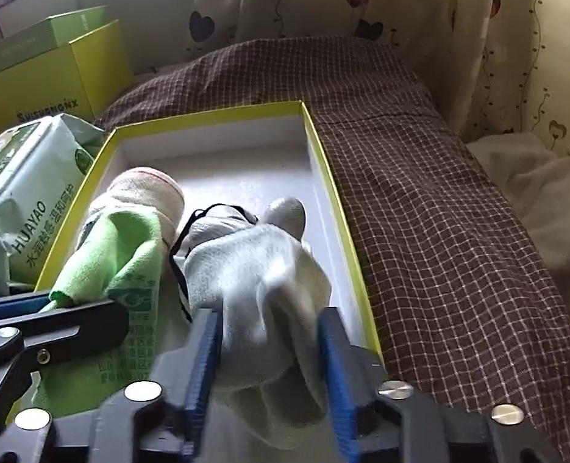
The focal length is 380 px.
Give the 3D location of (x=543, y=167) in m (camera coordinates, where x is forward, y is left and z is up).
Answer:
(0.437, -0.371, 0.088)

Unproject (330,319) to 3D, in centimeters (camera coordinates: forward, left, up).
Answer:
(11.5, -1.4, -2.8)

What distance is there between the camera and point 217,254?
5.05 inches

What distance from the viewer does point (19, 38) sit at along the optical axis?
29.8 centimetres

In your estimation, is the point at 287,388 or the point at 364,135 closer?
the point at 287,388

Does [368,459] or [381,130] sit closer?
[368,459]

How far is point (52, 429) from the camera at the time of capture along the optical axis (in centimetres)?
6.1

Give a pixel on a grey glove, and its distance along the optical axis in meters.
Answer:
(266, 296), 0.111 meters

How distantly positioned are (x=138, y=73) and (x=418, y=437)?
0.624 m

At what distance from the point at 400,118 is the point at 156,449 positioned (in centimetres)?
31.9

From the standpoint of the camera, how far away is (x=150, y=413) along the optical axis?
72 mm

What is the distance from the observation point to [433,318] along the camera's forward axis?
0.558ft

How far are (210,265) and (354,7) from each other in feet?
1.568

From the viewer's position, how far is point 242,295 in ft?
0.375

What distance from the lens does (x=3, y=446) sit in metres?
0.050

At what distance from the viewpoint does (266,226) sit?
0.437ft

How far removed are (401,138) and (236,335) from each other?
0.240 m

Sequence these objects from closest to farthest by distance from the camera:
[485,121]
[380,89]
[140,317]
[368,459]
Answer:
[368,459], [140,317], [380,89], [485,121]

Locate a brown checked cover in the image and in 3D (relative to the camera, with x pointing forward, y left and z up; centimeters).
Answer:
(442, 247), at (19.8, -8.9, -1.0)
